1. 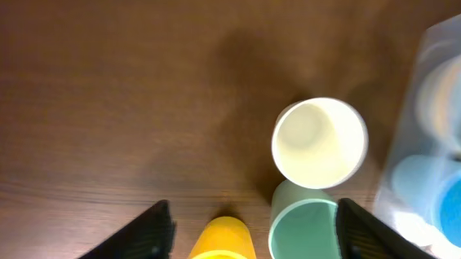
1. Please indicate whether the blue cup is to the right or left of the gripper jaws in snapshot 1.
Right
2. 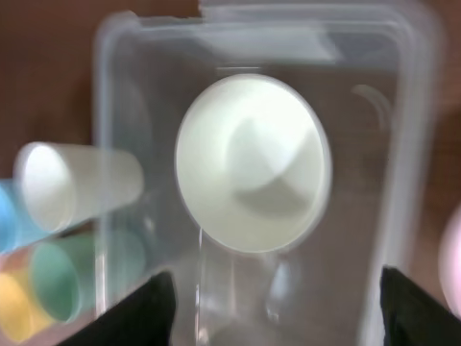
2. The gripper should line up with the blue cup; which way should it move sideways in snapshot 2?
Left
